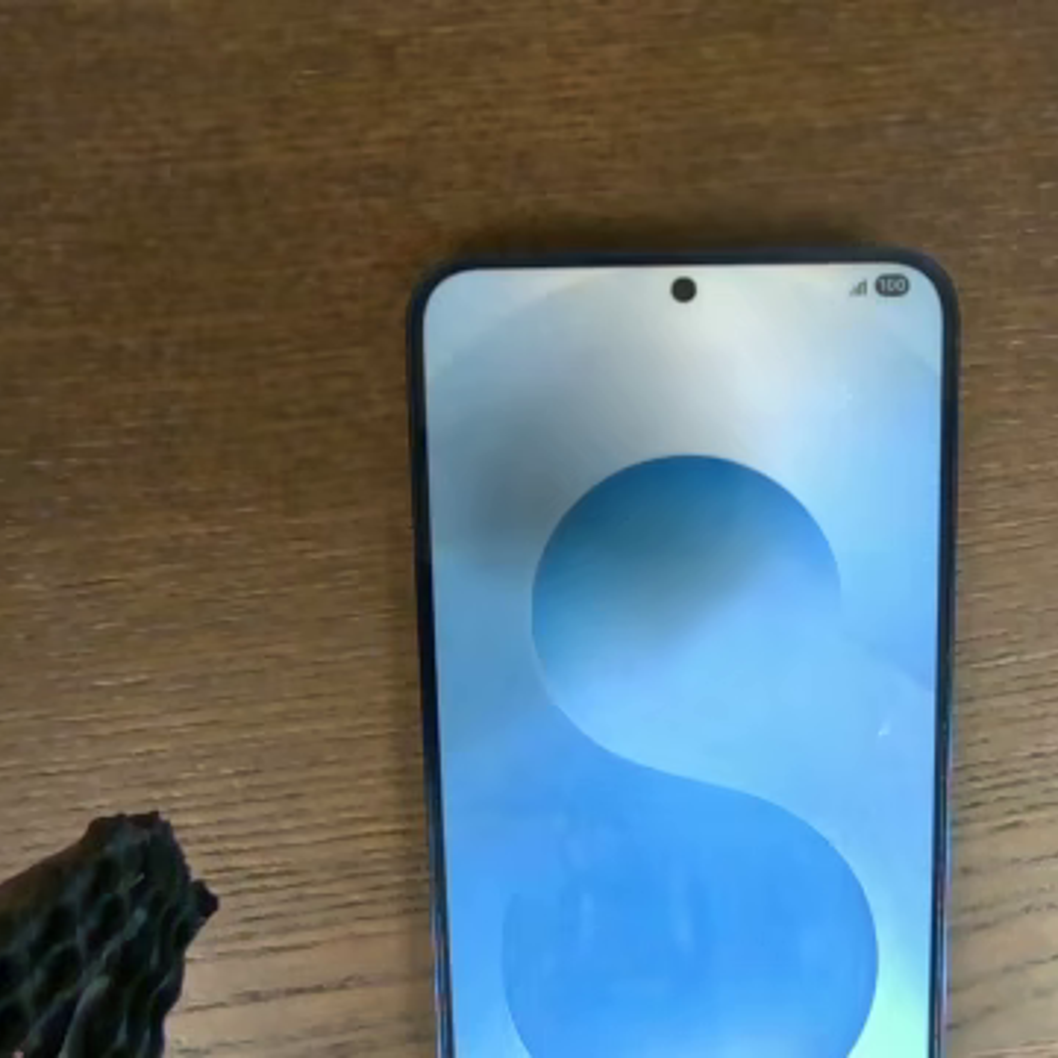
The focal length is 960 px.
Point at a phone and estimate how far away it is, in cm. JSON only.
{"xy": [683, 409], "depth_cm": 13.4}
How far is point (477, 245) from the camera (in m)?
0.139
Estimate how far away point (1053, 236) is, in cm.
14.2
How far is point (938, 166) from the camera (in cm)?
14.0
